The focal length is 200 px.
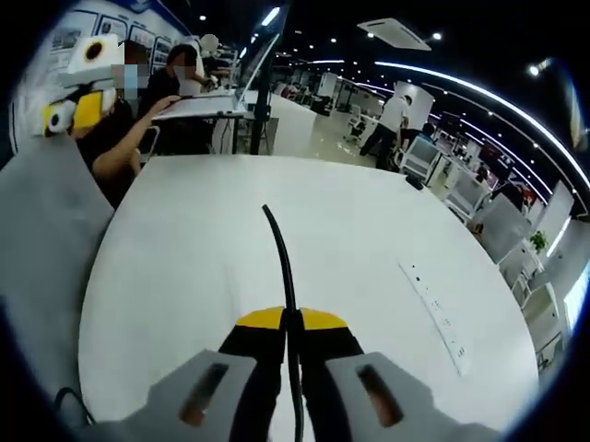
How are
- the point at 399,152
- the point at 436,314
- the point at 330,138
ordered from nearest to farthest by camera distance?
1. the point at 436,314
2. the point at 399,152
3. the point at 330,138

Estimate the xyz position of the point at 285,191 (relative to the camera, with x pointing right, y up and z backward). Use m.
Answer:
(-0.021, 0.071, -0.461)

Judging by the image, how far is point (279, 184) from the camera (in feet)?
1.579

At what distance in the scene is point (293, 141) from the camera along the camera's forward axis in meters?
1.922

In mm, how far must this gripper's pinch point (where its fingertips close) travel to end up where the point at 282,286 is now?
146

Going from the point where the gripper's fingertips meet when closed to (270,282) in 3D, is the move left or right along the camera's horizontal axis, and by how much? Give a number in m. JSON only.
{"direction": "left", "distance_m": 0.038}

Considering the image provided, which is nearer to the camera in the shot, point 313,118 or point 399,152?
point 313,118

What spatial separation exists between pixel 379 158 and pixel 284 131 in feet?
6.985

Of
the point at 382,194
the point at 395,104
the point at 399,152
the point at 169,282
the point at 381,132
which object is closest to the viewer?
the point at 169,282

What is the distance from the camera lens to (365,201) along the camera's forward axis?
0.522 m

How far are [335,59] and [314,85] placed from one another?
1130 mm

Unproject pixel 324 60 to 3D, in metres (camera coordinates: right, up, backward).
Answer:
(0.954, 4.969, -4.376)

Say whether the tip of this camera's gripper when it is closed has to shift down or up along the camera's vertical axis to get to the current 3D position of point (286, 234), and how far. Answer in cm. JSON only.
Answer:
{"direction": "up", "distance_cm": 3.9}

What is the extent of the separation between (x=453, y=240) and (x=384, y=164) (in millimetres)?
3043

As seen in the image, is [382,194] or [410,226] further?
[382,194]

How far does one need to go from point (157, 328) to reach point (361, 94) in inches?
245.94

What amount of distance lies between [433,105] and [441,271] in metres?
6.584

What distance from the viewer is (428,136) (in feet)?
6.471

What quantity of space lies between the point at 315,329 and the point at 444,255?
1.727 ft

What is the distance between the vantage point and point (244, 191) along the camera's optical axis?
42.8 centimetres

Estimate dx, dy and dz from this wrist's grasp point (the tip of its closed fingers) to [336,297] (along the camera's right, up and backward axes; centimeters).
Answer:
(5.9, -5.2, -14.3)

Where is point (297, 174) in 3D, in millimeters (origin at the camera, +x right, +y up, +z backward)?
(10, 136, -548)

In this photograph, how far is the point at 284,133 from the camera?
1835 mm

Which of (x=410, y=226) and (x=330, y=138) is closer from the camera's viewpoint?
(x=410, y=226)

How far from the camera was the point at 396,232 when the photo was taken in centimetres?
43.8

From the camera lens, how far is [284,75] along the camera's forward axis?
4773mm

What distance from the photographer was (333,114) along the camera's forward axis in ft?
16.455
